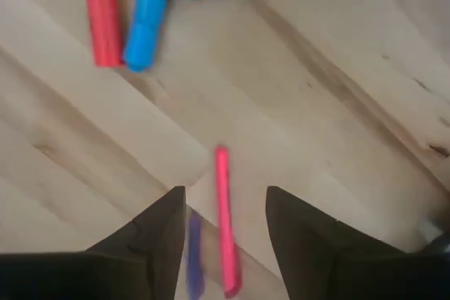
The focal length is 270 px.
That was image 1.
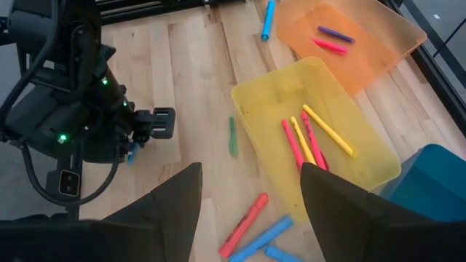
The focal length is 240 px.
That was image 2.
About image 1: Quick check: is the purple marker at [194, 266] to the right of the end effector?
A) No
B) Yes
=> A) No
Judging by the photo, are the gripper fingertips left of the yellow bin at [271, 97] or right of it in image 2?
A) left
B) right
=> A) left
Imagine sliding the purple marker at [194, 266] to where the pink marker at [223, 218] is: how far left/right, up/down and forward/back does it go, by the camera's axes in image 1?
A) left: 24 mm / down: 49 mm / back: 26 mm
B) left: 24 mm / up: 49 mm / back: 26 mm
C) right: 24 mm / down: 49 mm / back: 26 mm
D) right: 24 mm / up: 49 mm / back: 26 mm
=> D) right: 24 mm / up: 49 mm / back: 26 mm
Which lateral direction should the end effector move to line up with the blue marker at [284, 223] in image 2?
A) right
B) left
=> A) right
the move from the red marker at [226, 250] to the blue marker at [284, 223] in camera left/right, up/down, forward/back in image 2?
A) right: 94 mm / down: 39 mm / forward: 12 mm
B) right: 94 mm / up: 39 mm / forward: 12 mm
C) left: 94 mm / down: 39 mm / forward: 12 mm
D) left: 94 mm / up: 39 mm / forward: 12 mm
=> B) right: 94 mm / up: 39 mm / forward: 12 mm
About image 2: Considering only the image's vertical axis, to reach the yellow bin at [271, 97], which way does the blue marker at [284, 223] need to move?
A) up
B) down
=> A) up
